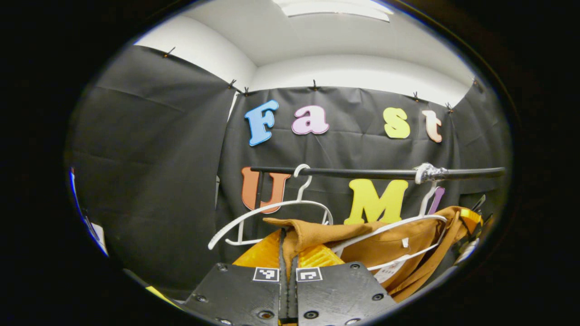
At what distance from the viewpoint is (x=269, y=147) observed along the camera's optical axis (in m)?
0.797

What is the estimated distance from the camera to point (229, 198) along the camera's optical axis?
779mm

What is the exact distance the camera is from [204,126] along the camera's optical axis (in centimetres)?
72.5

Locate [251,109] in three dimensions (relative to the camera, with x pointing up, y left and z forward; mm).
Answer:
(434, 279, 892)

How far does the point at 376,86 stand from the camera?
1055 millimetres

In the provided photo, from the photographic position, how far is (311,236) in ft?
0.347

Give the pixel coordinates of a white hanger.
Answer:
[394, 226]

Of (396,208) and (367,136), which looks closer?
(396,208)

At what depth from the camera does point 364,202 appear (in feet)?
1.988

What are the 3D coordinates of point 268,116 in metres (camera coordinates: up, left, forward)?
(0.339, 0.152, 0.830)

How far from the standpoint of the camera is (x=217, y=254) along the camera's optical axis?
702mm

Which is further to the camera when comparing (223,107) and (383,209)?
(223,107)

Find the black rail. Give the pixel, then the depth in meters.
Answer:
[362, 173], 0.210 meters

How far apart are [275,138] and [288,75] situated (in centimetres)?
122.4

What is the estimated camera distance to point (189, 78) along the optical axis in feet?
1.820

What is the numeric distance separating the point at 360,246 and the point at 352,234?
0.047 m

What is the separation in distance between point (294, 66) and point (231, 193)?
1795 mm

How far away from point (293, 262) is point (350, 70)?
178.9 cm
